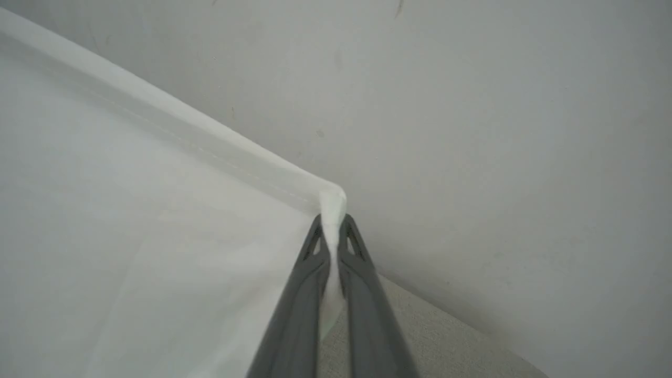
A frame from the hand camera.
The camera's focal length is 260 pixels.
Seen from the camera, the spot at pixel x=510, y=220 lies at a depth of 287 mm.
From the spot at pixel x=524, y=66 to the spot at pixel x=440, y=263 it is 281 mm.
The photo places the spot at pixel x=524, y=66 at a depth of 194 mm.
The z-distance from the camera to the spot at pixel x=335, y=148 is 321 mm.
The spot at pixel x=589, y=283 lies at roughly 296 mm from the camera.
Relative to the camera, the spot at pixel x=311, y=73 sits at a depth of 269 mm.
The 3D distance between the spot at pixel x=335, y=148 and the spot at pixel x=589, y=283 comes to 346 mm.
